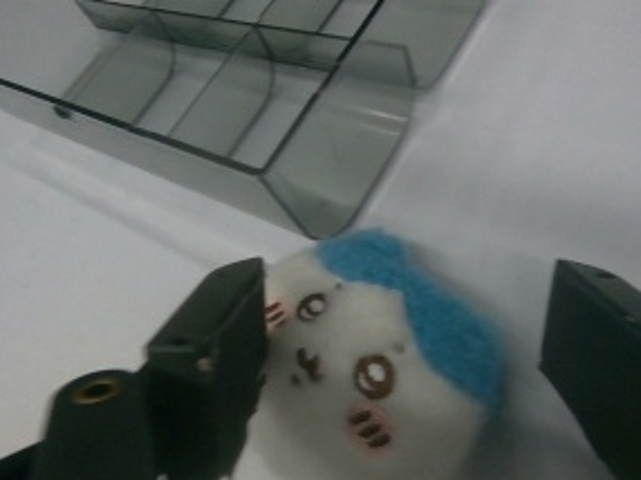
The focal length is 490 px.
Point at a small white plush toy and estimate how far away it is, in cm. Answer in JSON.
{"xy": [377, 371], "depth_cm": 9.5}
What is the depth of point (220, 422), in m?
0.069
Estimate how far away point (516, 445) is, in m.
0.111
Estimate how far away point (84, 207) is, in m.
0.196
